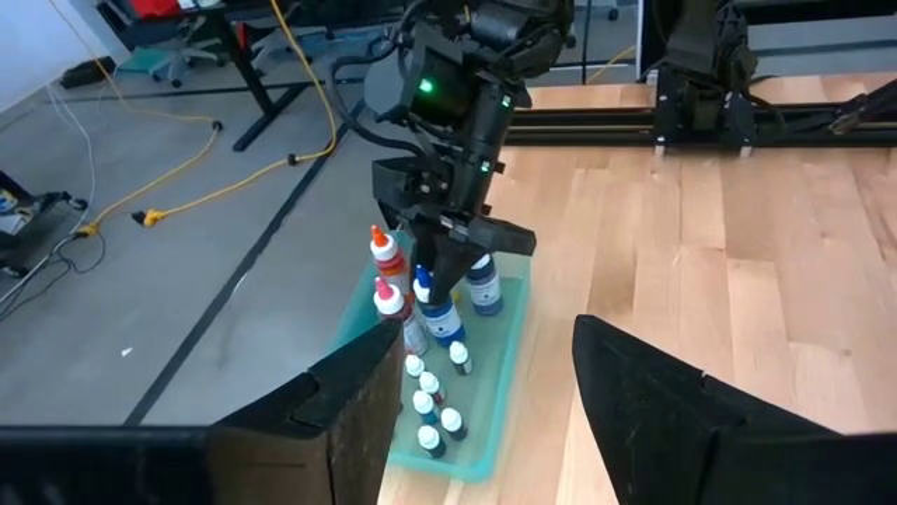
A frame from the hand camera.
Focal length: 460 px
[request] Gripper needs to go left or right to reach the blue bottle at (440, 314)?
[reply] left
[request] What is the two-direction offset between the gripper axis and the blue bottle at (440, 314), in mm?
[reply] left: 23 millimeters and down: 158 millimeters
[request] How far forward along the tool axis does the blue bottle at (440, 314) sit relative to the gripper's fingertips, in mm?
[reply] 318 millimeters
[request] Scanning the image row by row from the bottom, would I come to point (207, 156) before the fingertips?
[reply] no
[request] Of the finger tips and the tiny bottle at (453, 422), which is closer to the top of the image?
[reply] the finger tips
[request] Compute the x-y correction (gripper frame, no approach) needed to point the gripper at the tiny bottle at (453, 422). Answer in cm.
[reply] left: 1.0 centimeters and down: 22.8 centimeters
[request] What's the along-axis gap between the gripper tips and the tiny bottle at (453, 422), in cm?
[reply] 24.0 centimeters
